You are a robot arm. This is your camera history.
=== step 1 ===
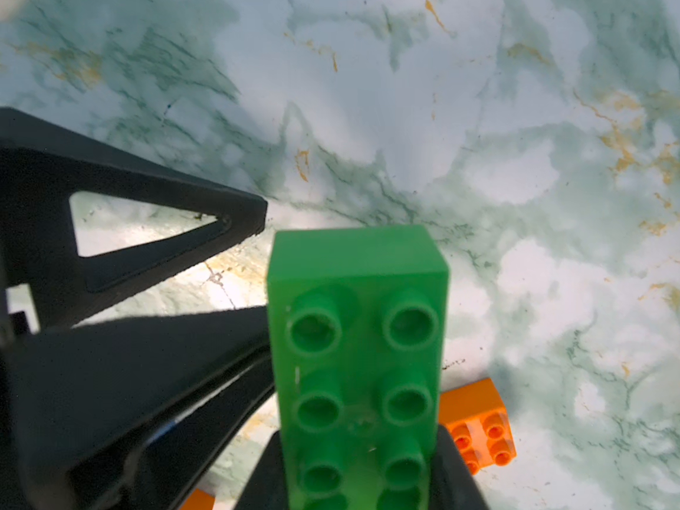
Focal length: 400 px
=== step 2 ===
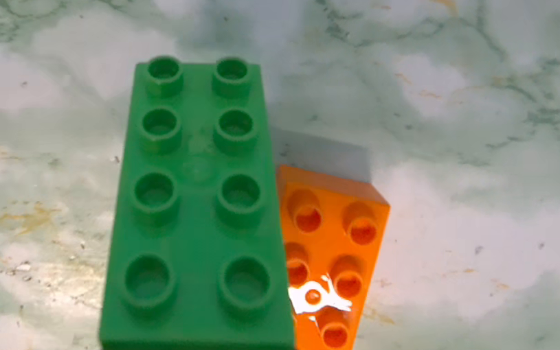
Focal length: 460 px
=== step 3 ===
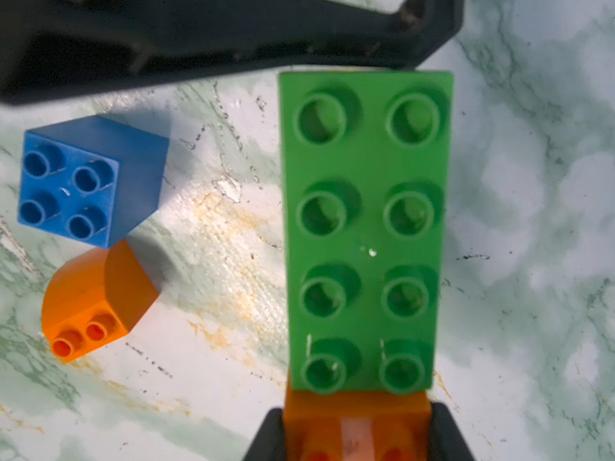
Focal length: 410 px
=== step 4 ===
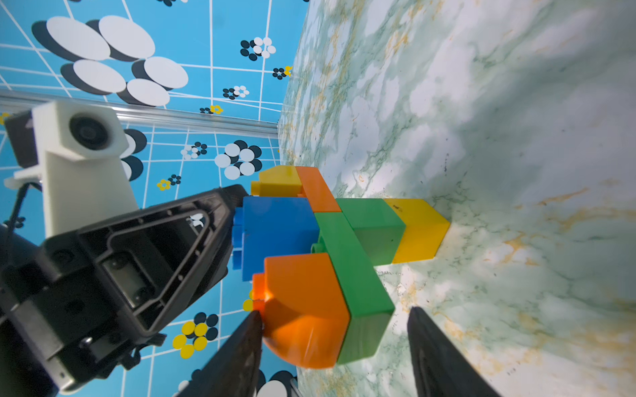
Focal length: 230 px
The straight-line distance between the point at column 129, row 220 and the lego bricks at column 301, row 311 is 109 millimetres.
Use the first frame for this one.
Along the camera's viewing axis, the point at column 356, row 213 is 168 millimetres out.
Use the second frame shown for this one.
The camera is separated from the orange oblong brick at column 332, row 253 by 150 millimetres.
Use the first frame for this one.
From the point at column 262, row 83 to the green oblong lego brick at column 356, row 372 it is 113 millimetres.
